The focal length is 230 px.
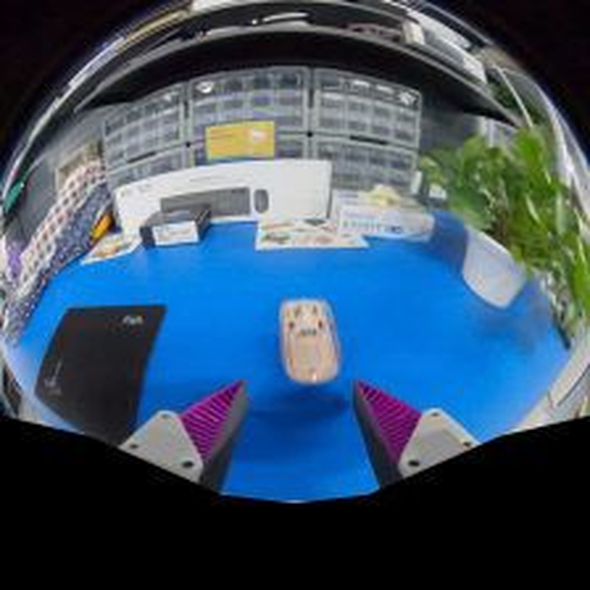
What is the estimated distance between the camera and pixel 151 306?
28.1 cm

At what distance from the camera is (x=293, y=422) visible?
0.580ft

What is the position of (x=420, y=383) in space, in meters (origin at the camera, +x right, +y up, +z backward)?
(0.130, -0.093, -0.201)

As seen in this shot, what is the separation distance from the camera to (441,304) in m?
0.296

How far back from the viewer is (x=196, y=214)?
415mm

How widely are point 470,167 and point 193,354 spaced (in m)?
0.464

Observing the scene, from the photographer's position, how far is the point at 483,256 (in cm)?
27.8

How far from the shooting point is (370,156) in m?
0.473

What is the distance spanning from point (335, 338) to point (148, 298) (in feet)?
0.899

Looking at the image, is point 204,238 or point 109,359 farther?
point 204,238

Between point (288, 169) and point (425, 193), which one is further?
point (425, 193)

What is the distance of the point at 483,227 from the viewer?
23.2 centimetres

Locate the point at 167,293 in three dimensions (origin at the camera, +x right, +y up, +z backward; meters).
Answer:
(-0.192, 0.001, -0.308)

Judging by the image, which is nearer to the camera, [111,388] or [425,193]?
[111,388]

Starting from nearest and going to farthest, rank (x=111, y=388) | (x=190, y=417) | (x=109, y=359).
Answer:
(x=190, y=417), (x=111, y=388), (x=109, y=359)

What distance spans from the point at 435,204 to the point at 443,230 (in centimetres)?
24.7

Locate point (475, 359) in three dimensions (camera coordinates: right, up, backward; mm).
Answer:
(228, -83, -214)

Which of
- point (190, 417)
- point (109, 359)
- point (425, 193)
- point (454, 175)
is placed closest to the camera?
point (190, 417)

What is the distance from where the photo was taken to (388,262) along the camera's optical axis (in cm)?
38.0

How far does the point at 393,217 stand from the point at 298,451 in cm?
44.1

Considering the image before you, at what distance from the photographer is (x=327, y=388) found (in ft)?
0.669

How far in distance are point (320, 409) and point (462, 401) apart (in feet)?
0.515

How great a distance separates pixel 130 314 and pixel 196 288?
0.111m
